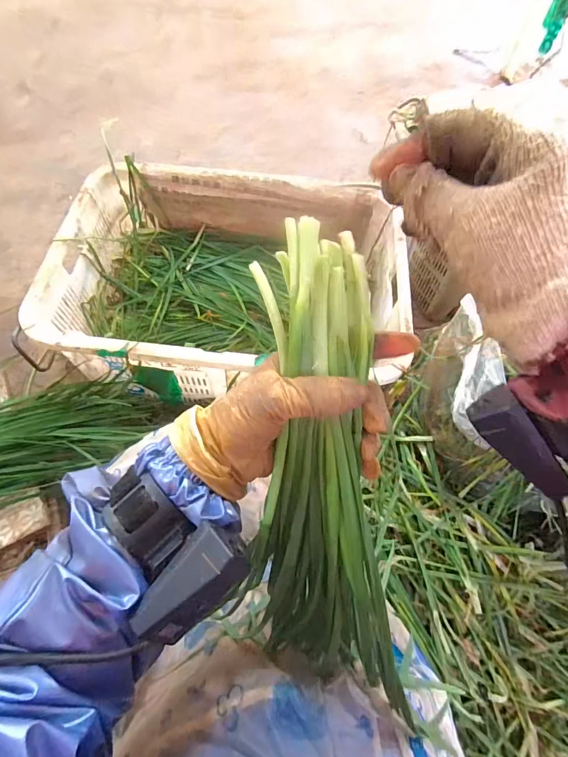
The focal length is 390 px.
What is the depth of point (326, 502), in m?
0.238
